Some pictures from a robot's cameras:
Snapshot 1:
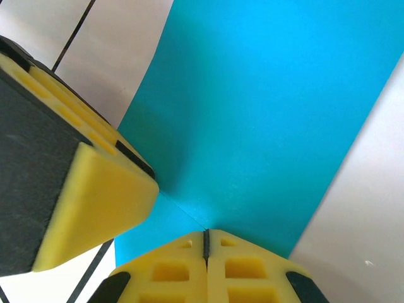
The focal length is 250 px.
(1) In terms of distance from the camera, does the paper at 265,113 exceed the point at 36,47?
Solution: No.
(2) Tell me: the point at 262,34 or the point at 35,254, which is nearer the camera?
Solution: point at 35,254
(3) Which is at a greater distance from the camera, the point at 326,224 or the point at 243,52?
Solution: point at 243,52
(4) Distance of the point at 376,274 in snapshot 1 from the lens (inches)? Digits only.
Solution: 3.0
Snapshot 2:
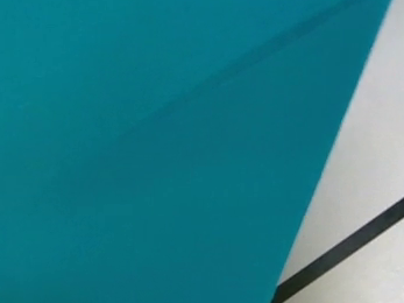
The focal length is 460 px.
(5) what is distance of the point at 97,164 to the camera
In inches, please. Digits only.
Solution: 4.4
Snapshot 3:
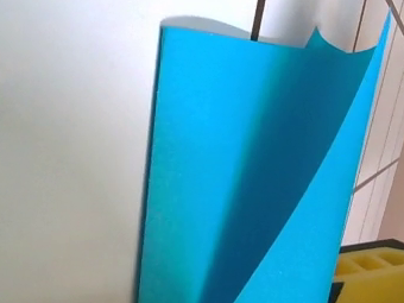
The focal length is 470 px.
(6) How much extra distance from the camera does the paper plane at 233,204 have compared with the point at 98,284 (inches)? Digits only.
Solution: 1.1
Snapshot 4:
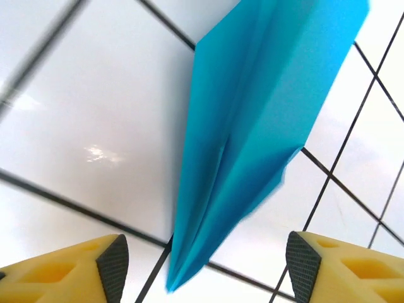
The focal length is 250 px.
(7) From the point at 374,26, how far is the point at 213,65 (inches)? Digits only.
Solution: 6.9
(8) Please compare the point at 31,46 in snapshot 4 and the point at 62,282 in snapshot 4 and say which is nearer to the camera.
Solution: point at 62,282 in snapshot 4
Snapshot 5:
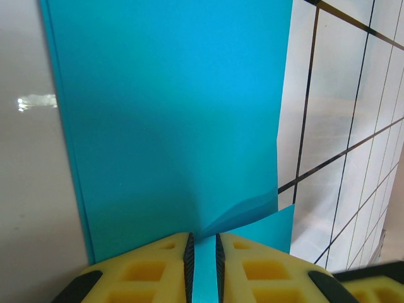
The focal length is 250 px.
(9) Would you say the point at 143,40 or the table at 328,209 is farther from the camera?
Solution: table at 328,209
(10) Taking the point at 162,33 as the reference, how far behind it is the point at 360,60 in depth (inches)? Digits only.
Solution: 5.0
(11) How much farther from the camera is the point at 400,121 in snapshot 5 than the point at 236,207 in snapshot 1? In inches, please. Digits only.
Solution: 12.5
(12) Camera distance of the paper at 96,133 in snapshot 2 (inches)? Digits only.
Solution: 4.4
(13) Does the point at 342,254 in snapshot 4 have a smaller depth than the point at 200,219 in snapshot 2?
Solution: Yes.
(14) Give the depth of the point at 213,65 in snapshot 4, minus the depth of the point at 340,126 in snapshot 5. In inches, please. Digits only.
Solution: -2.8
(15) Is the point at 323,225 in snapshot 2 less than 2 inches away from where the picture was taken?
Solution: No.
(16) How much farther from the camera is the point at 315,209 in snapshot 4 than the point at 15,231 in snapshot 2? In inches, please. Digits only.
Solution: 3.4
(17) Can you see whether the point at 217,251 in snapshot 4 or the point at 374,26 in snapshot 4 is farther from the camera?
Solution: point at 374,26 in snapshot 4
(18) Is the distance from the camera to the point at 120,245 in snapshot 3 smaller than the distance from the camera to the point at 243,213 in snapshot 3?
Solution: Yes.
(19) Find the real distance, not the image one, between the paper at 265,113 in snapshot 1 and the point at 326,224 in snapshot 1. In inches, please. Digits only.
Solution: 1.8
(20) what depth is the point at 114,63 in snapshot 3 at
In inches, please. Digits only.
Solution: 2.5
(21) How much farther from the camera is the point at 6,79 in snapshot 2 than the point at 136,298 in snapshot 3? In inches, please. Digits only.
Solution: 1.3
